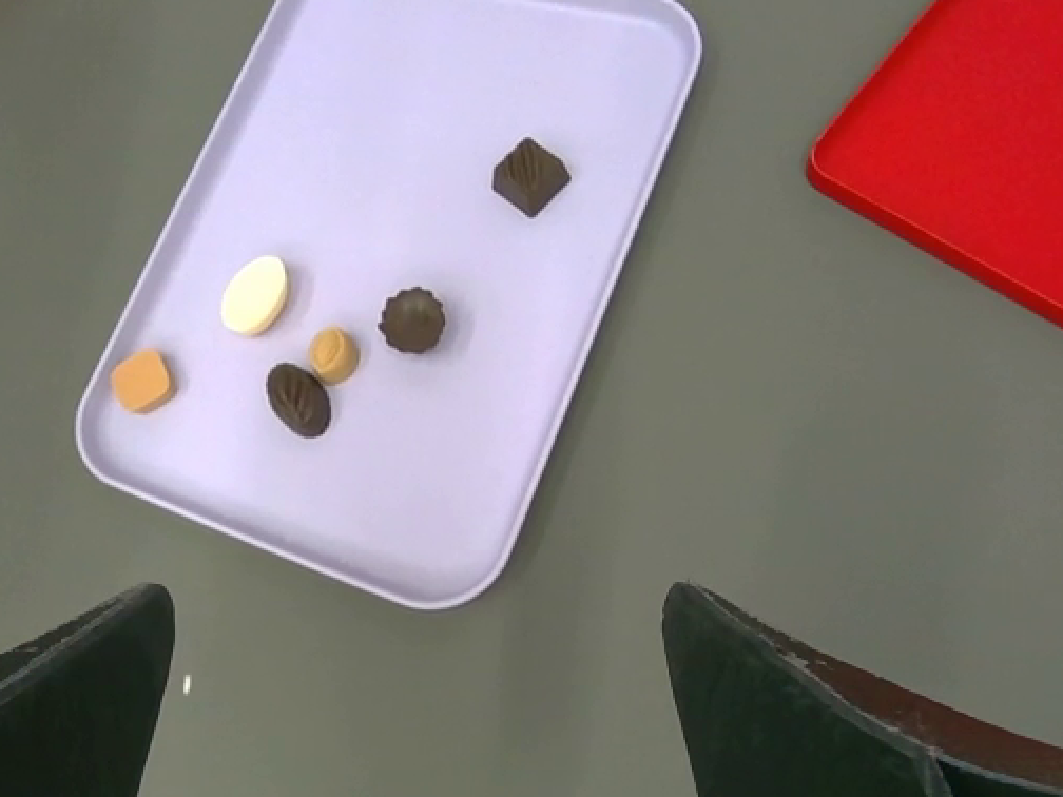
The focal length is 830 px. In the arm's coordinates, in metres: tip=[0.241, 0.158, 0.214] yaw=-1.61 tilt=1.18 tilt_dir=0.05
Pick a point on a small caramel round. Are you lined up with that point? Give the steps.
Small caramel round: at (336, 357)
Where the gripper would land if it went straight down: (528, 681)
Offset right in the picture ≈ -0.080 m
Offset up in the picture ≈ 0.142 m
Picture right, in the arm's axes = (cos(yaw), sin(yaw)) = (cos(-1.61), sin(-1.61)) = (-0.039, -0.999)
Picture up, in the arm's axes = (-sin(yaw), cos(yaw)) = (0.999, -0.039)
Move = offset right × picture right + offset up × picture up = -0.080 × (-0.039, -0.999) + 0.142 × (0.999, -0.039) = (0.145, 0.074) m
Target = tip + move = (0.241, 0.158) + (0.145, 0.074) = (0.386, 0.232) m
Length of the move = √(0.145² + 0.074²) = 0.163 m
Lined up (within 0.02 m)? 0.163 ≥ 0.02, so no
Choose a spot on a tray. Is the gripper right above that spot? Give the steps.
Tray: at (378, 104)
Where the gripper would land if it went straight down: (528, 681)
Offset right in the picture ≈ -0.064 m
Offset up in the picture ≈ 0.284 m
Picture right, in the arm's axes = (cos(yaw), sin(yaw)) = (cos(-1.61), sin(-1.61)) = (-0.039, -0.999)
Picture up, in the arm's axes = (-sin(yaw), cos(yaw)) = (0.999, -0.039)
Move = offset right × picture right + offset up × picture up = -0.064 × (-0.039, -0.999) + 0.284 × (0.999, -0.039) = (0.286, 0.053) m
Target = tip + move = (0.241, 0.158) + (0.286, 0.053) = (0.527, 0.211) m
Length of the move = √(0.286² + 0.053²) = 0.291 m
Lined up (within 0.02 m)? 0.291 ≥ 0.02, so no
